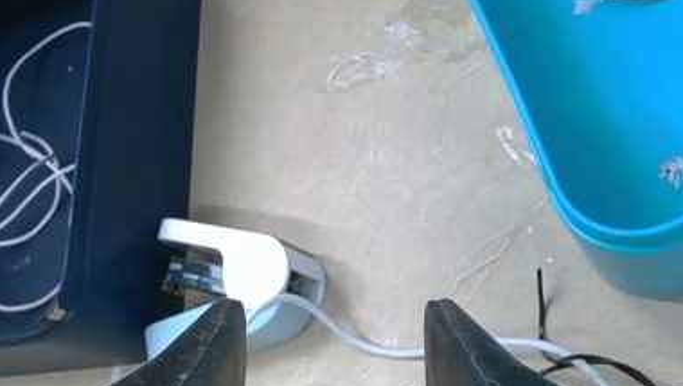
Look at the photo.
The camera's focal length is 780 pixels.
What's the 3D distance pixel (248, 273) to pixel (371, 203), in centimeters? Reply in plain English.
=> I get 5.2 cm.
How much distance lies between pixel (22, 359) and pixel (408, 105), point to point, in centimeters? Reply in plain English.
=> roughly 17.4 cm
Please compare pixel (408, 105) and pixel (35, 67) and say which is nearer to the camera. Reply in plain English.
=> Pixel (408, 105) is the nearer one.
